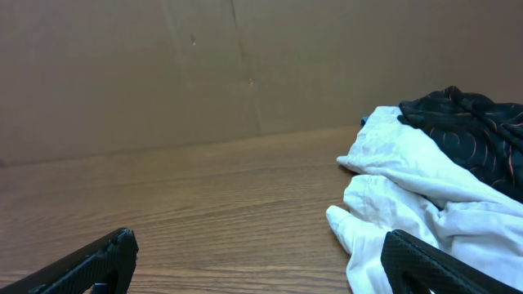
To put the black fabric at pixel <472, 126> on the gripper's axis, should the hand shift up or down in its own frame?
It's down.
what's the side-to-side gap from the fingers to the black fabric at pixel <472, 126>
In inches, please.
Best guess: 12.4 inches right.
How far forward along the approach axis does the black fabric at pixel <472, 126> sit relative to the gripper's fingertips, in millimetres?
Something like 296 millimetres.
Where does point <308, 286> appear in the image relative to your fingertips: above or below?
In the image, point <308, 286> is below the fingertips.
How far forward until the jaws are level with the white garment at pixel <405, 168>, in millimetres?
Approx. 214 millimetres.
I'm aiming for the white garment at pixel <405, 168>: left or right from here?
From what I can see, right.
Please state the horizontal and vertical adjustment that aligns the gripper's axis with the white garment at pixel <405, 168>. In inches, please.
Shift 7.1 inches right and 3.5 inches down.
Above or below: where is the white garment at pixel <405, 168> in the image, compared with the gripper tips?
In the image, the white garment at pixel <405, 168> is above the gripper tips.
